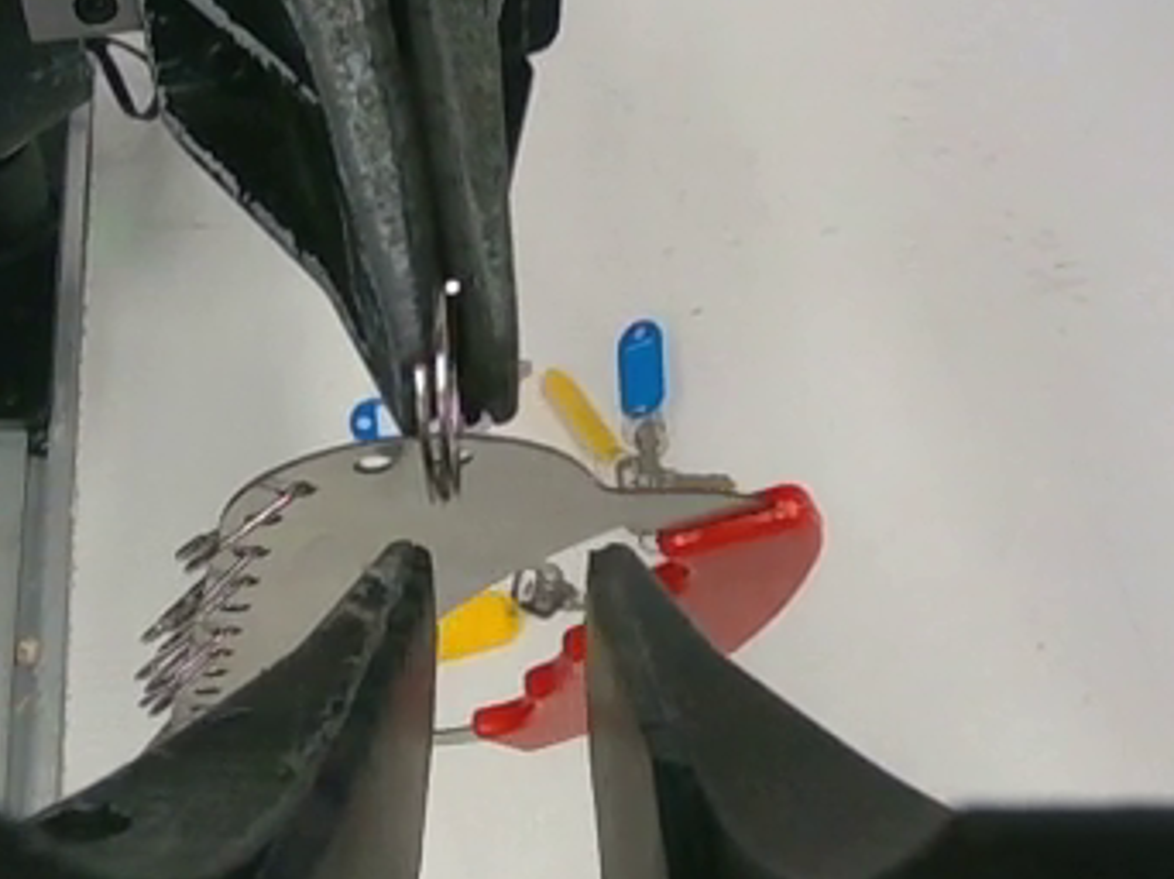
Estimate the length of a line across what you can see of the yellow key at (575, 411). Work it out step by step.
Actual size ≈ 4.8 cm
Opposite edges: (547, 371), (611, 461)
Size in the image = √((611 - 547)² + (461 - 371)²) = 110 px
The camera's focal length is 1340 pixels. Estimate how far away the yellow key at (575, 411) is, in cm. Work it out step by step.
Depth = focal length · actual size / size in the image = 1340 · 4.8 / 110 = 58.5 cm
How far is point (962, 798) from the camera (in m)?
0.527
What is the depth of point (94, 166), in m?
0.597
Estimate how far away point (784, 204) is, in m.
0.662
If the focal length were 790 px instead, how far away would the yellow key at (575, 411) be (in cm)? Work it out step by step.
Depth = focal length · actual size / size in the image = 790 · 4.8 / 110 = 34.5 cm
